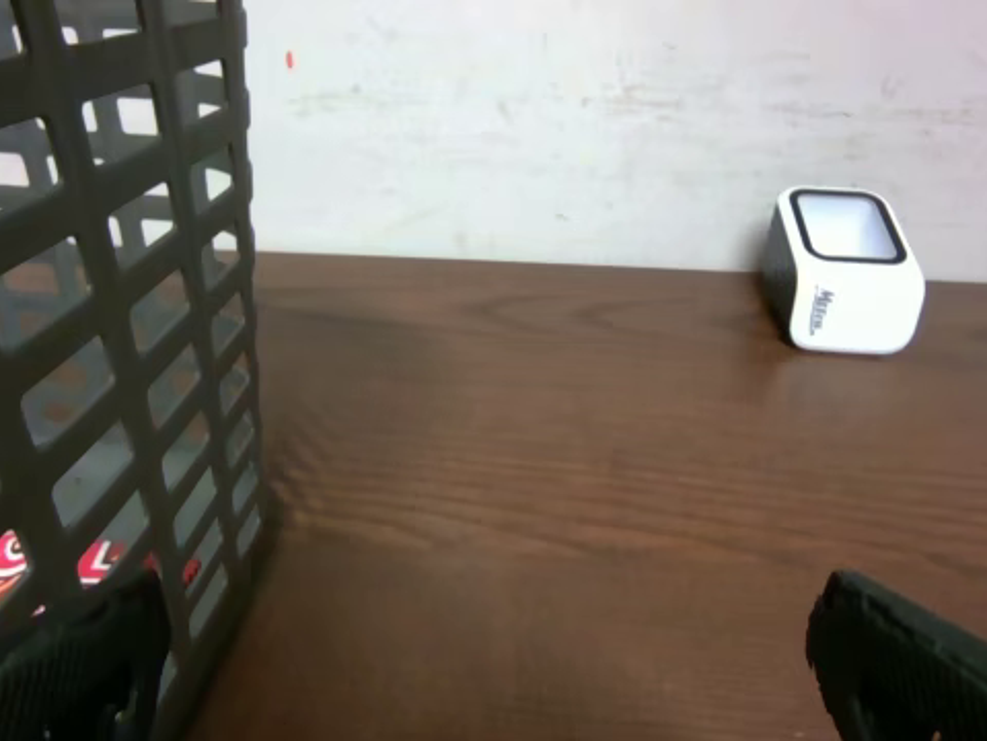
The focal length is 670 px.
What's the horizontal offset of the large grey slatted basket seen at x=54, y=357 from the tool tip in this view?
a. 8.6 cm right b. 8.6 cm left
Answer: b.
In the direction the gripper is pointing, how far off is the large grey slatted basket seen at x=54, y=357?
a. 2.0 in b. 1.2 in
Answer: a.
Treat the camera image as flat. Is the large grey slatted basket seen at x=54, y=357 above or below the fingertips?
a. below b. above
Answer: b.
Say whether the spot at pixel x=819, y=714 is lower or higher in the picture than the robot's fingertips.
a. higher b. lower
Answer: b.
